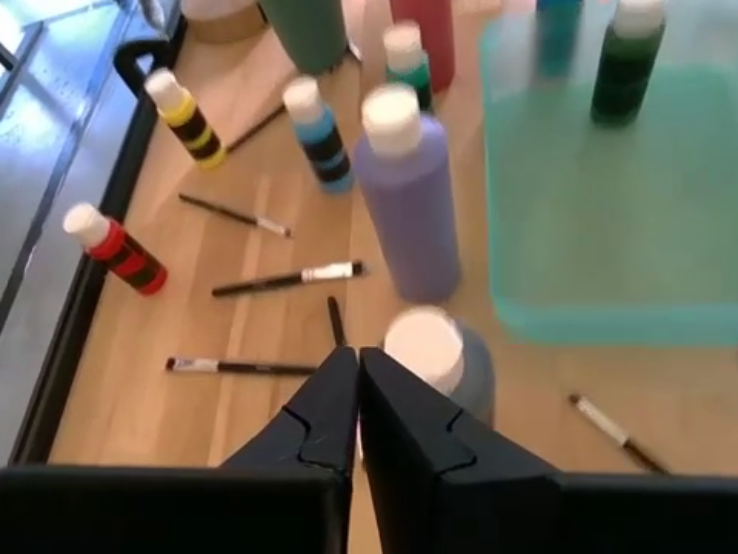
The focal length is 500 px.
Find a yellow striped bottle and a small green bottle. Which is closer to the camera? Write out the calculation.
Yellow striped bottle: at (182, 116), depth ≈ 45.0 cm
Small green bottle: at (406, 59), depth ≈ 35.9 cm
Comparison: 35.9 < 45.0
Closer: small green bottle
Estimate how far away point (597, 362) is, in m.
0.30
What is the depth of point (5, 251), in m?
1.96
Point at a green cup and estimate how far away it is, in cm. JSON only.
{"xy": [311, 33], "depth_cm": 47.3}
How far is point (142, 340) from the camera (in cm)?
42.6
